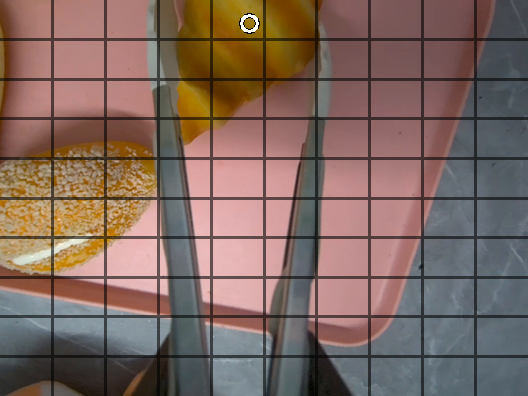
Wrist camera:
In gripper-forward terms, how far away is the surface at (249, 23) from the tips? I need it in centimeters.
10.1
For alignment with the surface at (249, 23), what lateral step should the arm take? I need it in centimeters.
right by 0.7
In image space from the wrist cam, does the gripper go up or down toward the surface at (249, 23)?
up
